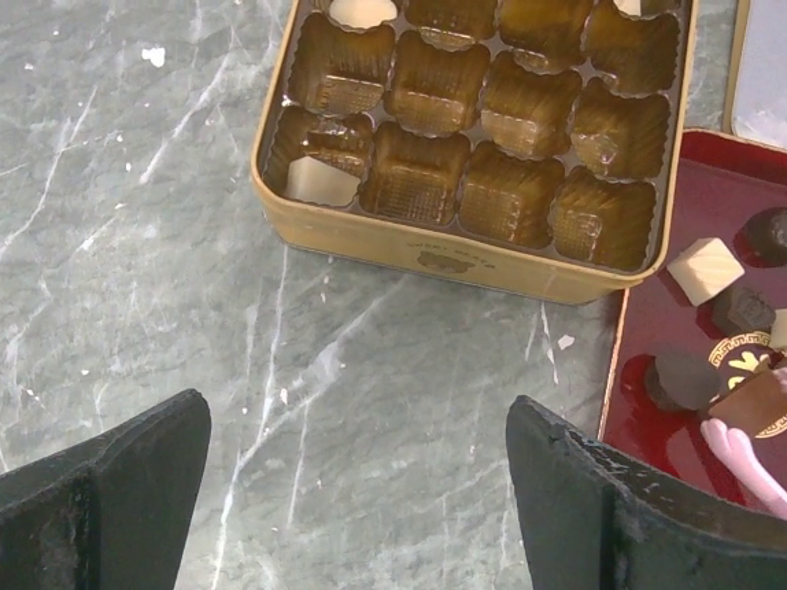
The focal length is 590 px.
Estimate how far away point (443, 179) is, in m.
0.29
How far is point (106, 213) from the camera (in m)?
0.29
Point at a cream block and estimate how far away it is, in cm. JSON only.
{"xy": [706, 268], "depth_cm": 29.6}
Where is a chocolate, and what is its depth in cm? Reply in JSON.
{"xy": [779, 229], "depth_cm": 30.1}
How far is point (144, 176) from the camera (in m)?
0.30
